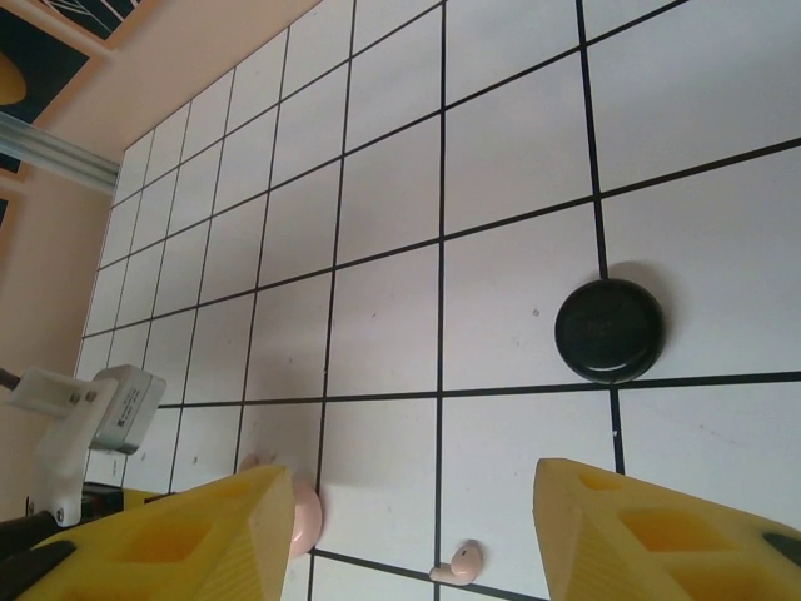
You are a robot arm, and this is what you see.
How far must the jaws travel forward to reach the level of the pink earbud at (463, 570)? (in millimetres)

97 mm

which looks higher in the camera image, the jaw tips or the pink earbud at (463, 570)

the jaw tips

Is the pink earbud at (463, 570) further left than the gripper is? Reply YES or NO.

NO

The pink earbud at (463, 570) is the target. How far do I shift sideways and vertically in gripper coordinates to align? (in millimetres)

30 mm to the right and 161 mm down

